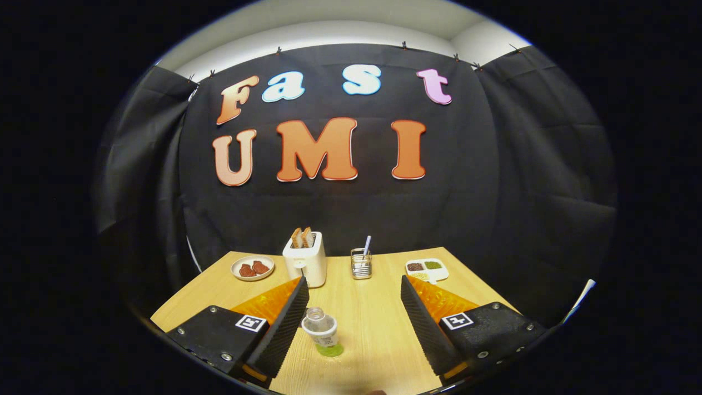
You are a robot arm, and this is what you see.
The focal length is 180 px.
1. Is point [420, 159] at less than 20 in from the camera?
no
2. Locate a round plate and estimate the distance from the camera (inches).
[252, 268], 24.2 in
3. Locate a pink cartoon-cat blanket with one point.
I can't see the pink cartoon-cat blanket here.
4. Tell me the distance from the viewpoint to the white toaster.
20.0 in
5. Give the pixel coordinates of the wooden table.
[373, 330]
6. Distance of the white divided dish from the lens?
22.9 in
